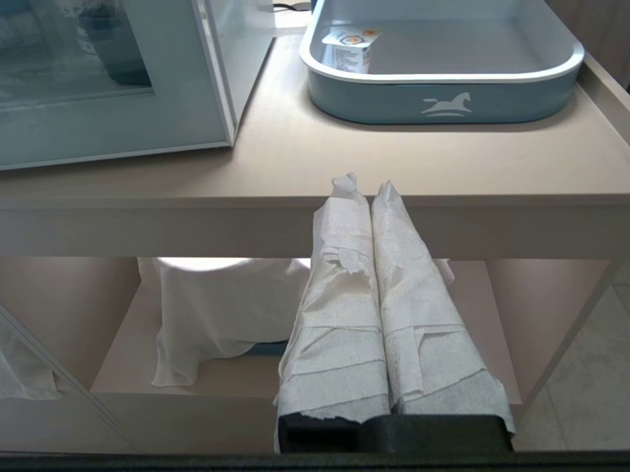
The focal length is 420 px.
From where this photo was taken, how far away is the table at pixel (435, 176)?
43.8 cm
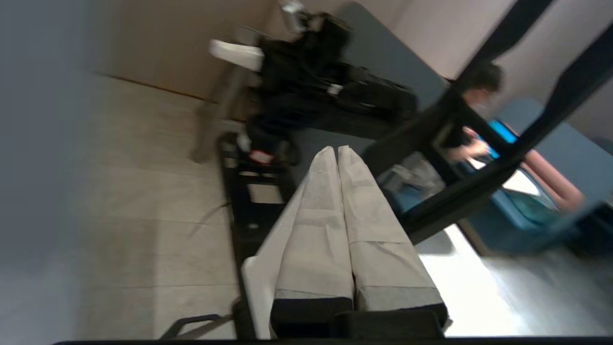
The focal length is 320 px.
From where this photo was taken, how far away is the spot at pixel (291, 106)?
62.4 cm
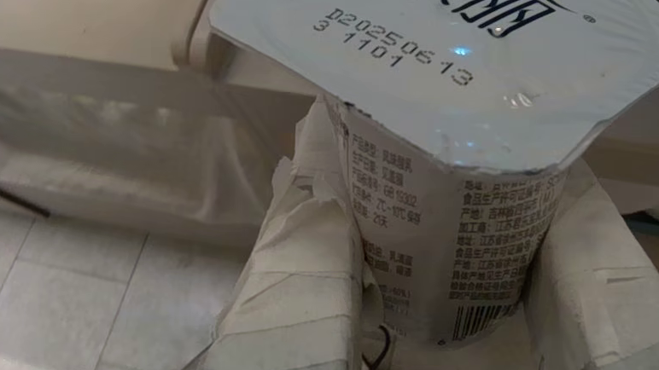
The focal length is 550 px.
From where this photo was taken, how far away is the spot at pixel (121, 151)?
98.3 cm
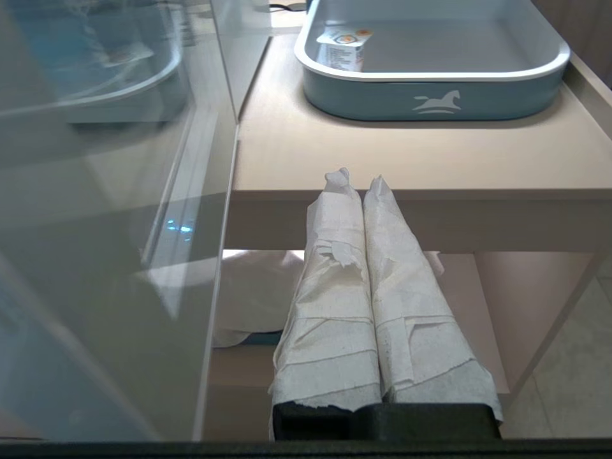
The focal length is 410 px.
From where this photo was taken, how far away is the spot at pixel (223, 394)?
85.6 cm
